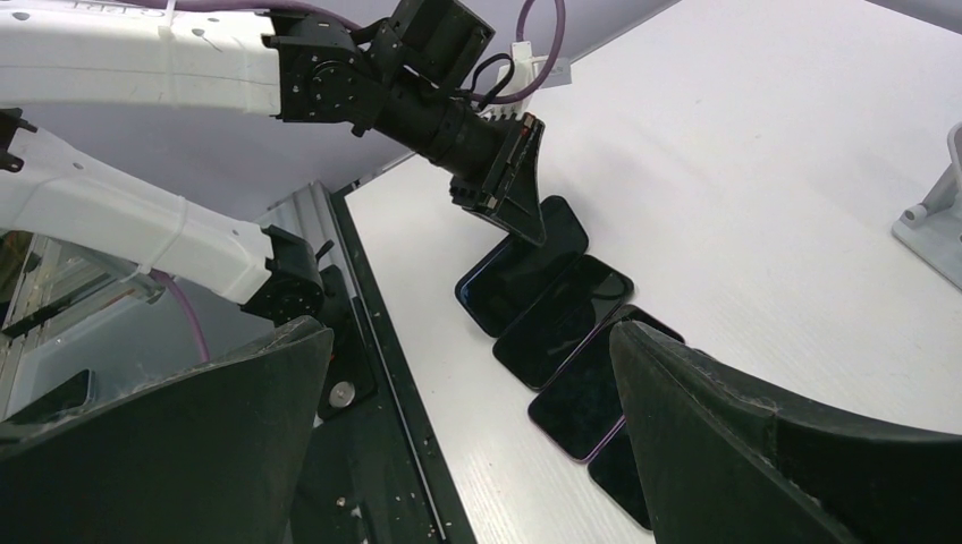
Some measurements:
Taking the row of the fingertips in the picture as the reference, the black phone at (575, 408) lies below it.
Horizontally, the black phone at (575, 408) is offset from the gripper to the right.
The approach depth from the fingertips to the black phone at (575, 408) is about 0.102 m.
